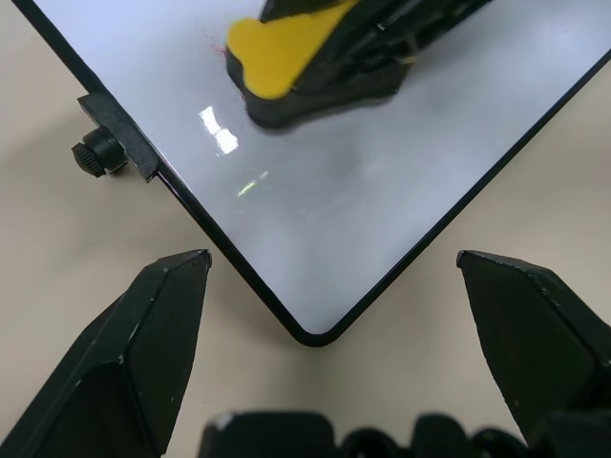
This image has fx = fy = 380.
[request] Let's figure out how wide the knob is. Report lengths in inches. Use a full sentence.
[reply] The width of the knob is 0.6 inches.
